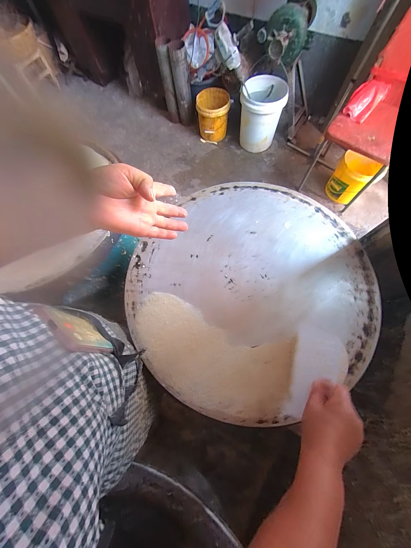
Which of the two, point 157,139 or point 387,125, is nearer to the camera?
point 387,125

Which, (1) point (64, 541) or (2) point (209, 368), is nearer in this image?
(1) point (64, 541)

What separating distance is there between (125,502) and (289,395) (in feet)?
1.26

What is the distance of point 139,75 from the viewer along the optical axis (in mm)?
1802

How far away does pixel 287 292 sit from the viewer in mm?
485

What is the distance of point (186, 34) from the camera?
1.46 m

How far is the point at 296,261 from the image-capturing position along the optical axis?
0.52 m

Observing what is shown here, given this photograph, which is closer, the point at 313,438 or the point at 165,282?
the point at 313,438

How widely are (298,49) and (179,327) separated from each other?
1.71m

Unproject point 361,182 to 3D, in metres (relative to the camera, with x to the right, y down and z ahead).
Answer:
(0.967, -0.568, 1.225)

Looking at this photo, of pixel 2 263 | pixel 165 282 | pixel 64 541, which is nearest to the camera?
pixel 64 541

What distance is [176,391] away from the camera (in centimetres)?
43.7

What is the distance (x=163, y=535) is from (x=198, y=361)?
29.7cm

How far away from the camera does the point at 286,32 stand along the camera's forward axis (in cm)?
108.7

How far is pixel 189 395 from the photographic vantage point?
17.02 inches

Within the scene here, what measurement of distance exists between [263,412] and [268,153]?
180.9cm

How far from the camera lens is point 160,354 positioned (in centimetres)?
46.0

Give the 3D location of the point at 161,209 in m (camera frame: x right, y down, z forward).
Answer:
(-0.066, -0.095, 0.292)

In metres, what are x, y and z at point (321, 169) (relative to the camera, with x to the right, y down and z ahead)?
(0.906, -0.814, 1.544)

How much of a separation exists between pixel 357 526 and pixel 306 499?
21.73 inches

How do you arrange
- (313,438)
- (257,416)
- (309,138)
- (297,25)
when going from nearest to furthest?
(313,438)
(257,416)
(297,25)
(309,138)

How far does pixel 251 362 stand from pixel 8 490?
39.8 cm

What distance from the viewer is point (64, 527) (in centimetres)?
12.4
